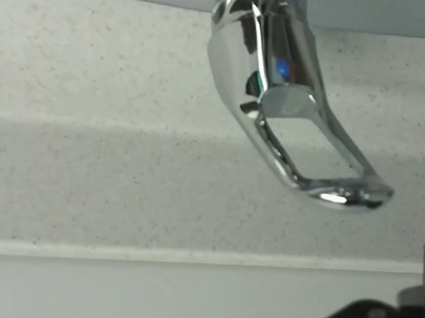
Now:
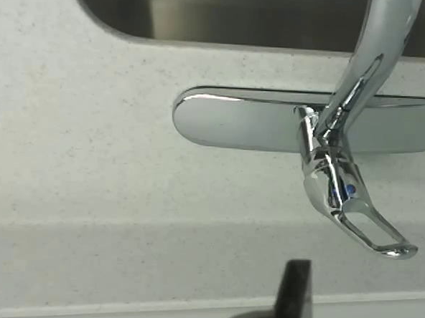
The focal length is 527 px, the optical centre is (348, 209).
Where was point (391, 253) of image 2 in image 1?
[331, 195]
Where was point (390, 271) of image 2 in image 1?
[372, 227]
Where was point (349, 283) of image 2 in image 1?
[305, 240]
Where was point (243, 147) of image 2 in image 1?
out of view
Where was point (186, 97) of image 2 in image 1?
out of view
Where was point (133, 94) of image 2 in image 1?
out of view
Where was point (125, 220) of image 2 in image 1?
out of view
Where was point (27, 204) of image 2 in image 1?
out of view
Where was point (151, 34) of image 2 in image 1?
out of view
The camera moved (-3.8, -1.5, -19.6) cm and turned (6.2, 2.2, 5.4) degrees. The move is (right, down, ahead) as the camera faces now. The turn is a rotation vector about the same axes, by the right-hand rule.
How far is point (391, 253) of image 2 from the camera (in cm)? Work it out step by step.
In image 1: (331, 195)
Lens distortion: small
Corrected for the turn = (331, 195) rotated by (-6.2, -2.2, -5.4) degrees = (312, 255)
Parallax in x = 312 - 391 = -79 px
Pixels from centre = 312 - 348 = -36 px
Depth = (focal length · move right - pixels from centre · move ahead) / parallax = (527 · (-3.8) - (-36) · (-19.6)) / (-79) = (-2002.6 - 705.6) / (-79) = -2708.2 / (-79) = 34.3 cm
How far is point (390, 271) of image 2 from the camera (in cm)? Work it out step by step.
In image 1: (372, 227)
Lens distortion: small
Corrected for the turn = (372, 227) rotated by (-6.2, -2.2, -5.4) degrees = (356, 283)
Parallax in x = 356 - 390 = -34 px
Pixels from centre = 356 - 348 = 8 px
Depth = (focal length · move right - pixels from centre · move ahead) / parallax = (527 · (-3.8) - 8 · (-19.6)) / (-34) = (-2002.6 - (-156.8)) / (-34) = -1845.8 / (-34) = 54.3 cm
